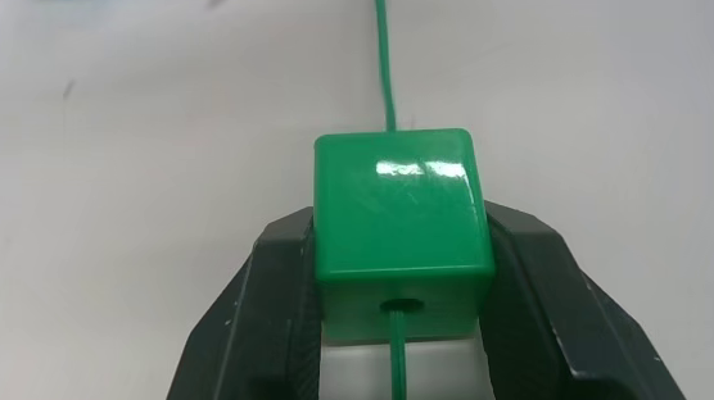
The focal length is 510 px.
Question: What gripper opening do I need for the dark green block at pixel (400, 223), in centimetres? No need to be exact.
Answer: Around 3 centimetres across.

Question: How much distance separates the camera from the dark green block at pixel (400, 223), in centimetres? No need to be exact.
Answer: The dark green block at pixel (400, 223) sits about 8 centimetres away.

